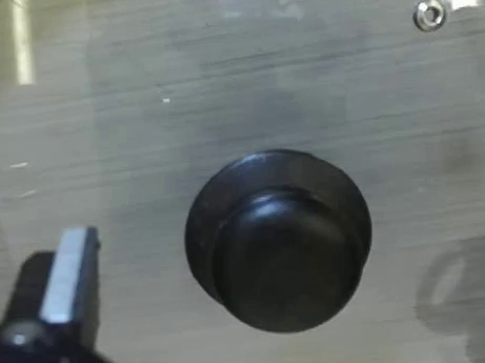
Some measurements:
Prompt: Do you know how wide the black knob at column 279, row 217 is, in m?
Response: 0.057 m

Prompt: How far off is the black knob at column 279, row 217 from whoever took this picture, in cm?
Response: 23.0 cm

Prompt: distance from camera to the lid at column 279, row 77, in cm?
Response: 26.8 cm

